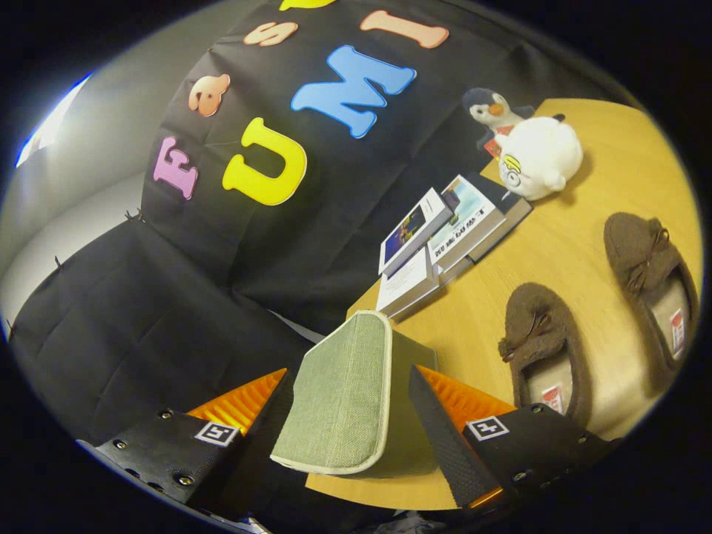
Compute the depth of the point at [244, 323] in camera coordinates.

About 905 mm

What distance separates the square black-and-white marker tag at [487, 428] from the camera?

About 59 mm

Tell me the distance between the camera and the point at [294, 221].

About 853 mm

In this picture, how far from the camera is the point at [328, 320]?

About 1084 mm

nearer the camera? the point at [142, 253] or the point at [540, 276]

The point at [540, 276]

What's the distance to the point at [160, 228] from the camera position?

About 905 mm

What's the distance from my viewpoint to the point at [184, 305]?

About 795 mm

